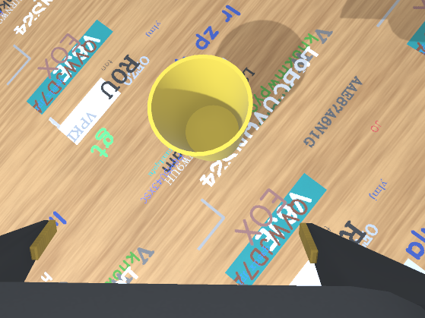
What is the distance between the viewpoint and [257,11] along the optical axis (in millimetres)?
385

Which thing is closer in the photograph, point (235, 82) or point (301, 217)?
point (235, 82)

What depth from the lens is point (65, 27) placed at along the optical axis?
0.41 m

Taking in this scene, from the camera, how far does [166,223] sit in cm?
35.5

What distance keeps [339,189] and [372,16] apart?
16.0 centimetres

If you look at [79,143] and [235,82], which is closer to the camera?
[235,82]

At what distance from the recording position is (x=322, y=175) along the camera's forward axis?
1.137 ft

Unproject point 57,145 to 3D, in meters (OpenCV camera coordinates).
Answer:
(-0.147, -0.013, 0.383)

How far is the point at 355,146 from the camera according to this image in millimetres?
348

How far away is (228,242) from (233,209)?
2.8 centimetres

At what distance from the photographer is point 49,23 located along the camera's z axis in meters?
0.41

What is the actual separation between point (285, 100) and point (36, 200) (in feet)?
0.81

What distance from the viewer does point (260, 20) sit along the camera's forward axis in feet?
1.25

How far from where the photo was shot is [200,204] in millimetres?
355

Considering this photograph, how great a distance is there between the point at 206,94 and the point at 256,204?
0.10 meters

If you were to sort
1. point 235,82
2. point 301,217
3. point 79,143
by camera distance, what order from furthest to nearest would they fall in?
point 79,143 > point 301,217 > point 235,82

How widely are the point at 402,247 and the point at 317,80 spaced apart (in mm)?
156

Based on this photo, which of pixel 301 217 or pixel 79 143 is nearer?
pixel 301 217

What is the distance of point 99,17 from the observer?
40.5 cm

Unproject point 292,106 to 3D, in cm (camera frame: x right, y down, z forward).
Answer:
(7.0, -4.6, 36.2)

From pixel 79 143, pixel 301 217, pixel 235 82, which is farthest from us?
pixel 79 143

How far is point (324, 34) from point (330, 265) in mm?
305

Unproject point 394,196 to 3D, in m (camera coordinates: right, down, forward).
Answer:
(0.148, 0.030, 0.336)
